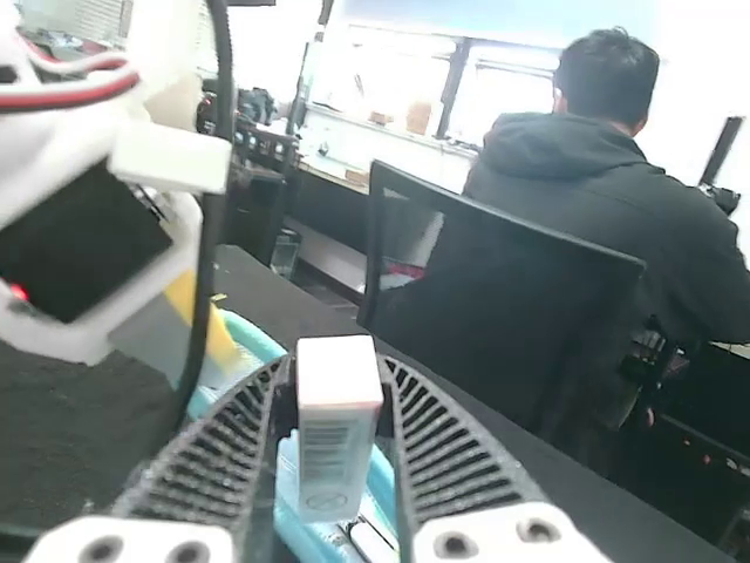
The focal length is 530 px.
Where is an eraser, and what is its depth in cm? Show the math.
Position in the image: (338, 428)
Edge pixels: (297, 429), (375, 428)
Apparent size = sqrt((375 - 297)^2 + (429 - 428)^2) = 78 px
Real size: about 1.7 cm
Depth = focal length * real size / apparent size = 530 * 1.7 / 78 = 11.6 cm
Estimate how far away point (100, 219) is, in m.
0.12
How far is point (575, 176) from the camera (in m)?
0.73
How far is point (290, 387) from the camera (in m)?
0.12
